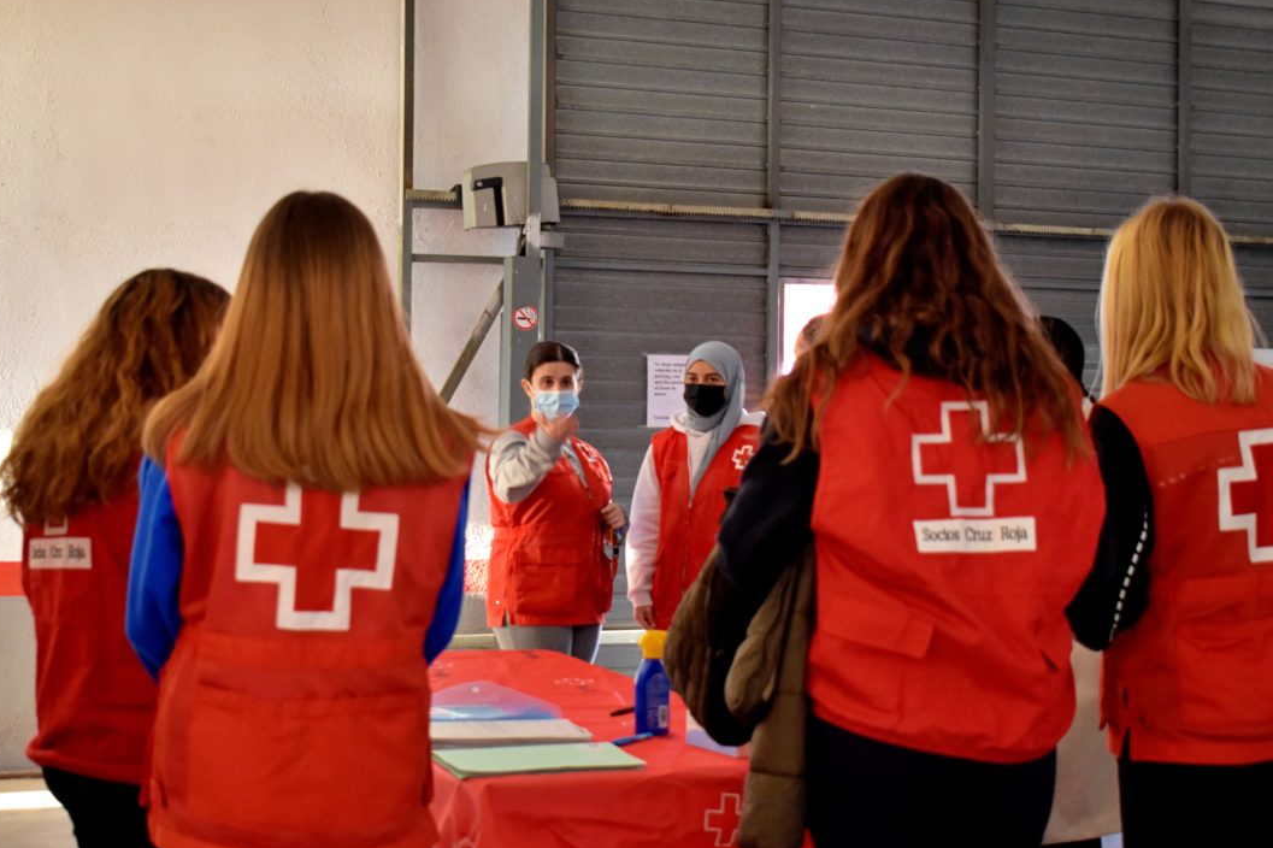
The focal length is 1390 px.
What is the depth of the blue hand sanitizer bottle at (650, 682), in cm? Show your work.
Endpoints: (655, 629), (650, 735)
True size ~ 19.1 cm
Size in pixels = sqrt((655 - 650)**2 + (735 - 629)**2) = 106 px
Depth = focal length * true size / size in pixels = 1390 * 19.1 / 106 = 250.5 cm
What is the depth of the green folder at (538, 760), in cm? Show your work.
Endpoints: (436, 764), (631, 754)
True size ~ 32.4 cm
Size in pixels = sqrt((631 - 436)**2 + (764 - 754)**2) = 195 px
Depth = focal length * true size / size in pixels = 1390 * 32.4 / 195 = 231.0 cm
